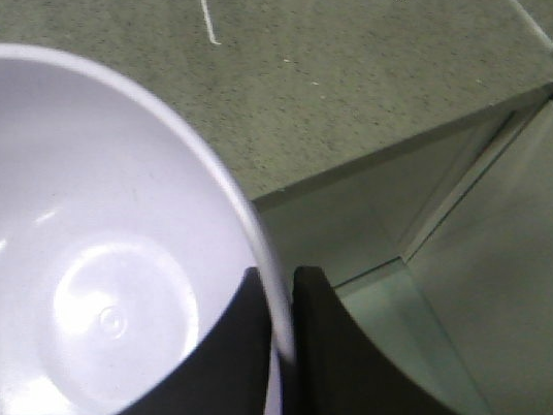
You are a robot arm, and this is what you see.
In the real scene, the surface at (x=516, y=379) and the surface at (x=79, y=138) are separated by 90.1 centimetres, point to point.
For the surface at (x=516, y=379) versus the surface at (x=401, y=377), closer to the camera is the surface at (x=401, y=377).
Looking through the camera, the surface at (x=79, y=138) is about 14.8 centimetres away.
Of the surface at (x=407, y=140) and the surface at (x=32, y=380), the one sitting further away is the surface at (x=407, y=140).
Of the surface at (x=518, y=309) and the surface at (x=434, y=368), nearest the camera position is the surface at (x=518, y=309).
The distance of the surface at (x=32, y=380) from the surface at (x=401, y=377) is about 12.8 centimetres.
